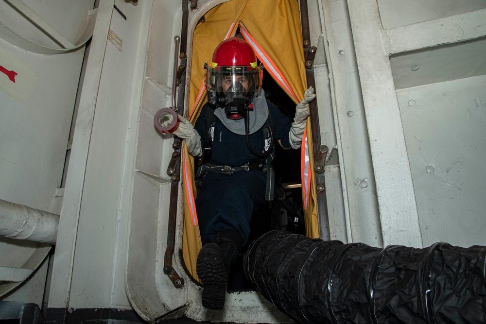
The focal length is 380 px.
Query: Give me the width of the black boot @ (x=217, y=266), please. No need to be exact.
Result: 0.1 meters.
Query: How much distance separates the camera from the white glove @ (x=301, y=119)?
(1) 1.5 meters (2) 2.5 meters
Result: 1
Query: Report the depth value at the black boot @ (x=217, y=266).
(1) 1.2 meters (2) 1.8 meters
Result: 1
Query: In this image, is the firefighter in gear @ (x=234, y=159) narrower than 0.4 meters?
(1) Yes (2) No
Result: 2
